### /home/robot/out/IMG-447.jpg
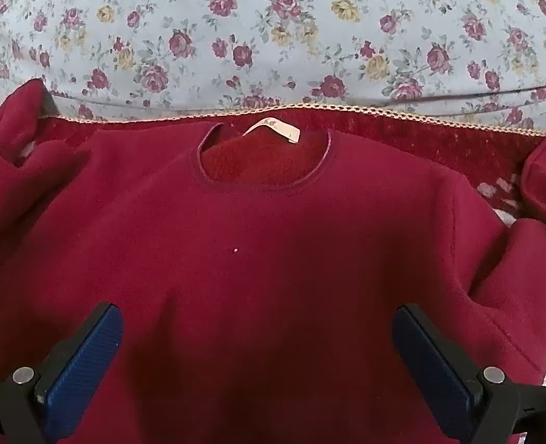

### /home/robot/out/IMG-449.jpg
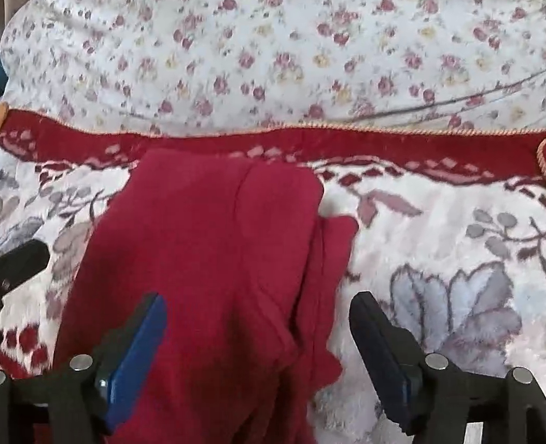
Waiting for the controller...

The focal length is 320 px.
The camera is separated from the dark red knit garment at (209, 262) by 19.8 centimeters.
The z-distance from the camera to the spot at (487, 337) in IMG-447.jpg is 10.9 centimeters.
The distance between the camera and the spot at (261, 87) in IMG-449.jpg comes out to 46.2 centimeters.
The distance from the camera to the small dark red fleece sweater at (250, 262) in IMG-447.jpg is 17.3 centimeters.
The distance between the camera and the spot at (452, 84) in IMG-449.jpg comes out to 38.9 centimeters.
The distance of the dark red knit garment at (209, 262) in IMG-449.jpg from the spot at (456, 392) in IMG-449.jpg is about 16.2 centimeters.
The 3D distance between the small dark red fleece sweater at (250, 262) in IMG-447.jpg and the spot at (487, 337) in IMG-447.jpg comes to 12.6 centimeters.
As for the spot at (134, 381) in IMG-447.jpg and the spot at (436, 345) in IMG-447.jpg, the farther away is the spot at (134, 381) in IMG-447.jpg.
